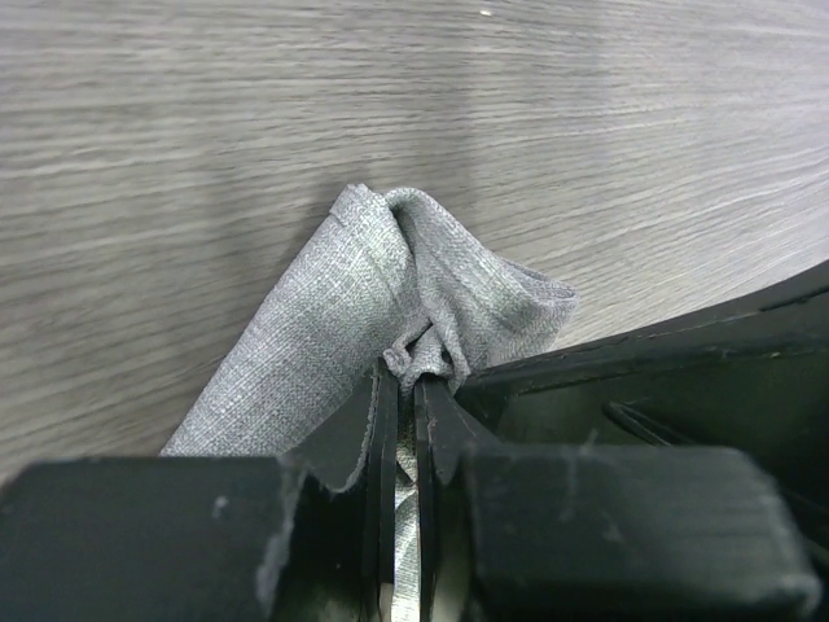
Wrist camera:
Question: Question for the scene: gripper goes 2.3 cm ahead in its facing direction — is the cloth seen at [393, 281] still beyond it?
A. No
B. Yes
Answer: A.

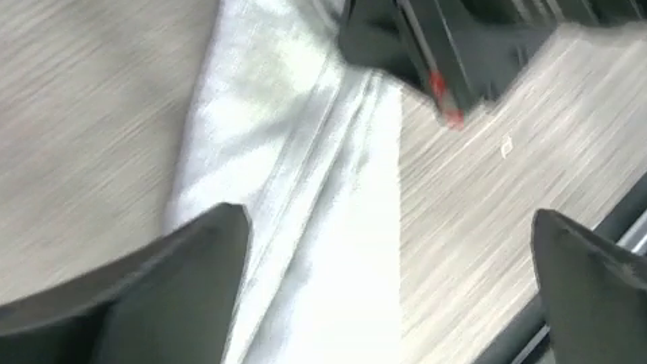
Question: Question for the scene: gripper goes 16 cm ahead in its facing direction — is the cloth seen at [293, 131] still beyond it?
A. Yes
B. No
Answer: B.

